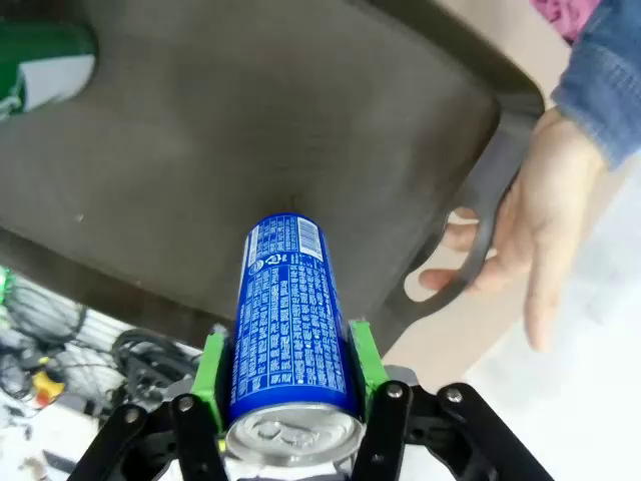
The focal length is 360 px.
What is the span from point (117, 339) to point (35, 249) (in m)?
0.534

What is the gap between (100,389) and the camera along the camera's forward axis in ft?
2.527

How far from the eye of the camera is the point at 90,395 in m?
0.785

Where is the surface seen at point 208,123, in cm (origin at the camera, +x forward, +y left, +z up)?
(21.0, 7.1, 7.9)

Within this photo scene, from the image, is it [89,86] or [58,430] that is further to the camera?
[58,430]

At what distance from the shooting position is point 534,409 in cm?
128.5

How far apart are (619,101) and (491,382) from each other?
1746 mm

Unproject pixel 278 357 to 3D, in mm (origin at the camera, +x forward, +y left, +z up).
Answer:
(117, 14, -35)

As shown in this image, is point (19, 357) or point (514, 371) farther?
point (514, 371)

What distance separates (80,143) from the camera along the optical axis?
19.9 centimetres

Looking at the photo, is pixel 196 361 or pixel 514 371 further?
pixel 514 371

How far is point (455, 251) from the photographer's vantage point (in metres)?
0.270

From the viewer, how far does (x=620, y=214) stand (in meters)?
1.253

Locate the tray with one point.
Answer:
(251, 131)

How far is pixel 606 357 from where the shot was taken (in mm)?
1081

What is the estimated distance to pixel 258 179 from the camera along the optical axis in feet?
0.770

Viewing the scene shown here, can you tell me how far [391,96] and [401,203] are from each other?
78mm

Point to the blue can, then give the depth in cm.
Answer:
[291,302], 14.3 cm
